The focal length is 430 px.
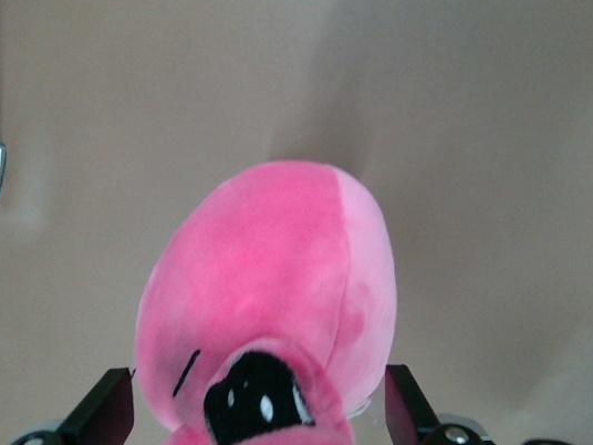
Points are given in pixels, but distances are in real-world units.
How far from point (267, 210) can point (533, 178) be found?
430 millimetres

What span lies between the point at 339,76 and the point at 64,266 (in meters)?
0.482

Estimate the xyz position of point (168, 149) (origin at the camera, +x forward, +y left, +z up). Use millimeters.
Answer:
(555, 167, 95)

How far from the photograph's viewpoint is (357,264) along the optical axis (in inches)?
8.25

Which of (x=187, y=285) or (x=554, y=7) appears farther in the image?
(x=554, y=7)

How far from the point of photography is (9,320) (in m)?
0.681

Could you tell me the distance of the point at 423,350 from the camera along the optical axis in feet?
2.042

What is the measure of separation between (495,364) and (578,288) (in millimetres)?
154

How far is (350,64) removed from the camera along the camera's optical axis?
497 millimetres

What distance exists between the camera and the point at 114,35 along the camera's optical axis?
1.676ft

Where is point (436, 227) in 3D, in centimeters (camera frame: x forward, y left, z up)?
(55.6, -18.0, -0.6)

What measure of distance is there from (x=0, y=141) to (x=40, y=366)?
38.2 cm

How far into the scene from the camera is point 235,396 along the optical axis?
15.2cm

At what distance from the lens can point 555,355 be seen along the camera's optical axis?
0.603 meters

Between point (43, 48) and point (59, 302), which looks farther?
point (59, 302)

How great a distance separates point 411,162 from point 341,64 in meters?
0.145

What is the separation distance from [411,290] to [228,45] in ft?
1.296

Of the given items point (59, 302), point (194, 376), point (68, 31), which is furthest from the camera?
point (59, 302)

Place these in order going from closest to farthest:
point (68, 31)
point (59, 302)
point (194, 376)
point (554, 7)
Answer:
point (194, 376) → point (554, 7) → point (68, 31) → point (59, 302)

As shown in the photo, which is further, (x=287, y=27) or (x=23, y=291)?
(x=23, y=291)

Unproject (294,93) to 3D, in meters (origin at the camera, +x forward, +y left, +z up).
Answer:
(0.514, 0.002, 0.156)

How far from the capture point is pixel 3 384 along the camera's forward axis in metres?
0.733

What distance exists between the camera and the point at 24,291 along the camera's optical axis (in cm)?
65.8
